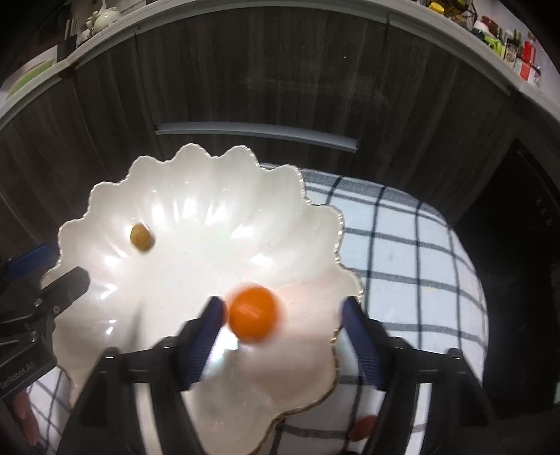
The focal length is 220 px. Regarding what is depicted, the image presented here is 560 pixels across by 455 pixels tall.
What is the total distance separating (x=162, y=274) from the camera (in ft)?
0.622

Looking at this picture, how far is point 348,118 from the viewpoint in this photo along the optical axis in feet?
1.376

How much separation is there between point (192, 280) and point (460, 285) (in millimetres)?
306

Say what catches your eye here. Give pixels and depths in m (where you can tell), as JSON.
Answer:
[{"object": "small red fruit", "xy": [364, 427]}, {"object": "checked cloth", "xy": [413, 245], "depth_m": 0.230}, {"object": "orange fruit", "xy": [253, 313]}]

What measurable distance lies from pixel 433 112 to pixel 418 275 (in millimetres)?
403

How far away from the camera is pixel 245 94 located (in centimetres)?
41.2

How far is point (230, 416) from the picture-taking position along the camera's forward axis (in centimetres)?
10.9

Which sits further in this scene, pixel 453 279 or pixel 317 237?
pixel 453 279

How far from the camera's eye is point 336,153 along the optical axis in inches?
19.71

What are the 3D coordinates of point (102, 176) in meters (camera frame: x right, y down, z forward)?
(-0.783, -0.281, 0.659)

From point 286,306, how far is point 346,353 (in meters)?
0.069

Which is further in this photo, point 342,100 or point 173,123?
point 173,123

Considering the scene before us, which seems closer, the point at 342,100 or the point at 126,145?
the point at 342,100

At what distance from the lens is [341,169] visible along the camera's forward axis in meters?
0.539

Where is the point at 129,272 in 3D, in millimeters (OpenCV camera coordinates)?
(-163, 33, 186)

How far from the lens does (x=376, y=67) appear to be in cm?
30.1

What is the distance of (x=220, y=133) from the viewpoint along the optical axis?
1.646ft

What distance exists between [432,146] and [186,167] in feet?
1.774
